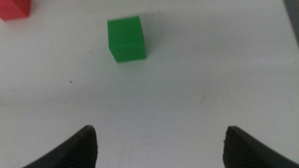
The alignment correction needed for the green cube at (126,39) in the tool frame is 43 mm left and 23 mm up.
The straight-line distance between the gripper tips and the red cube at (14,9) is 402 mm.
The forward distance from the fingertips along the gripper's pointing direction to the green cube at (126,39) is 222 mm.
